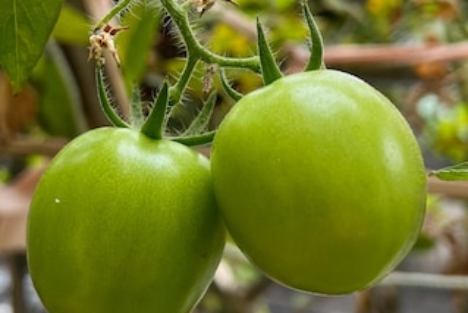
**Question:** Depth to the green tomato at (320,181), please.
Options: 28.8 cm | 63.1 cm
**Answer:** 28.8 cm

**Question:** Work out how far the green sepal at (313,40) is from the camera's viewpoint.
Options: 18.1 cm | 52.5 cm | 30.8 cm
**Answer:** 30.8 cm

**Question:** What distance separates point (355,244) from the camera?
Options: 28.8 cm | 50.0 cm
**Answer:** 28.8 cm

**Question:** So is point (322,112) further from the camera than 71 cm, would you say?
Options: No | Yes
**Answer:** No

**Question:** How far off is the green tomato at (320,181) from the green sepal at (313,40)?
Options: 1.5 cm | 2.3 cm | 3.8 cm | 6.0 cm
**Answer:** 3.8 cm

**Question:** Q: distance between point (295,175) and point (326,216)?
**Answer:** 1.1 cm

